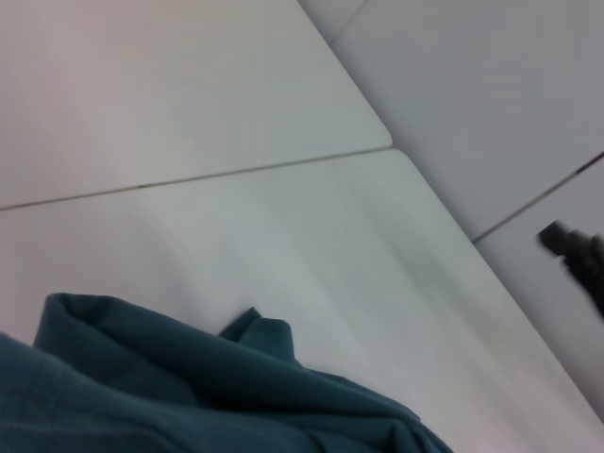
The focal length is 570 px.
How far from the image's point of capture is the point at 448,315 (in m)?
0.665

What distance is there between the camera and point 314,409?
430 millimetres

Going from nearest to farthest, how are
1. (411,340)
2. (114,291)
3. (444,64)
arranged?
(114,291) < (411,340) < (444,64)

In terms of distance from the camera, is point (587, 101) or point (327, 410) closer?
point (327, 410)

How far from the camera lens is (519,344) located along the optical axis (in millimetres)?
724

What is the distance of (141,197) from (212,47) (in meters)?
0.277

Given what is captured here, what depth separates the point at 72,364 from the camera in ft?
1.193

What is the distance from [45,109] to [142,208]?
11.1 centimetres

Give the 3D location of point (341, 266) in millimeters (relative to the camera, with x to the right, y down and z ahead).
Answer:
(47, 38, 594)

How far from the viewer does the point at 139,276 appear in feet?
1.434

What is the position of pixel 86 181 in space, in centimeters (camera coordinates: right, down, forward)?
(-16.5, -3.8, 45.7)

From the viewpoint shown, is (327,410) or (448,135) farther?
(448,135)

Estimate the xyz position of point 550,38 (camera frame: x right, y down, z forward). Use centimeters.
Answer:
(29.9, -22.5, 68.1)

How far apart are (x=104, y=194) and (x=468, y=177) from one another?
50.9 cm

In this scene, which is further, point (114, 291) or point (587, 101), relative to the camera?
point (587, 101)

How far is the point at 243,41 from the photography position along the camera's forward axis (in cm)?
73.4

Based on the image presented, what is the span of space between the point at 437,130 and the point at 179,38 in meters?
0.368

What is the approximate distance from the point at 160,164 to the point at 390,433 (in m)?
0.300

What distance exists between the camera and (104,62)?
550 mm

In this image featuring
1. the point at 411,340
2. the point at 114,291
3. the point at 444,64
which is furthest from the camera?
the point at 444,64

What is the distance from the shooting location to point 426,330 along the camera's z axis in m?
0.622

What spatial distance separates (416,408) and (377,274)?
14.8 cm

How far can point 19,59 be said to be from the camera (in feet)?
1.595
